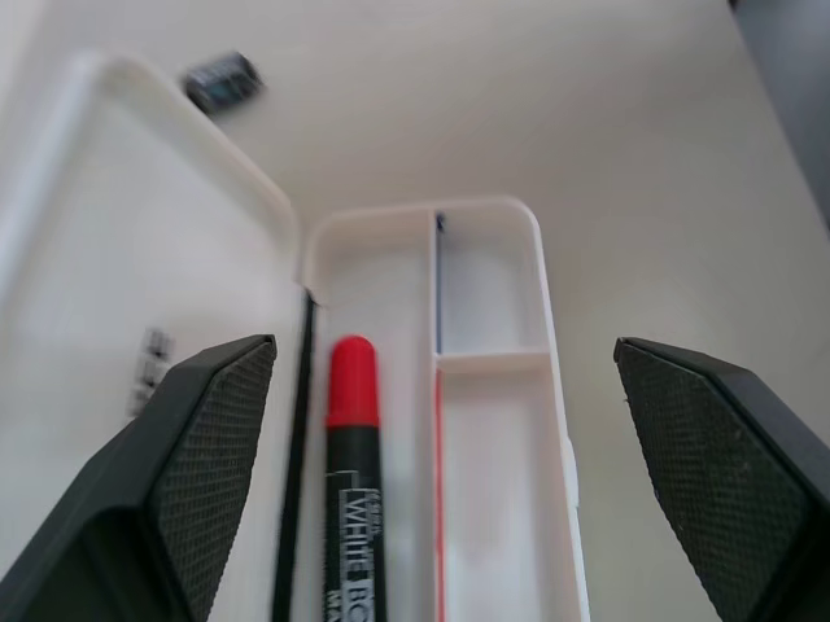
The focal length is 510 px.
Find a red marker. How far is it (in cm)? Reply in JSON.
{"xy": [350, 454], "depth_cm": 15.1}
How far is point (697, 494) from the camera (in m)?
0.074
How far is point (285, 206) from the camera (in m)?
0.200
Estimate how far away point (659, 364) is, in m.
0.085
